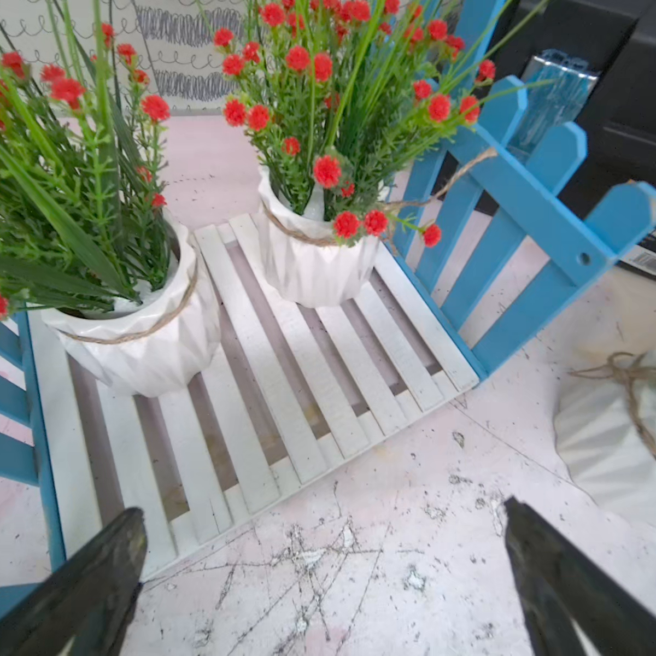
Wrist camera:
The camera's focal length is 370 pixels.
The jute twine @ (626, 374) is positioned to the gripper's right.
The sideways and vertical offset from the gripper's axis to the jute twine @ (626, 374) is 17.8 centimeters to the right and 3.8 centimeters down.
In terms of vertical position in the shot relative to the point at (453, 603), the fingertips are further up.
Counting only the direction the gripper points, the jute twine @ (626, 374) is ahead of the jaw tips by 11.8 centimeters.
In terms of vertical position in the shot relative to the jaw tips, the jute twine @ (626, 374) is further up.
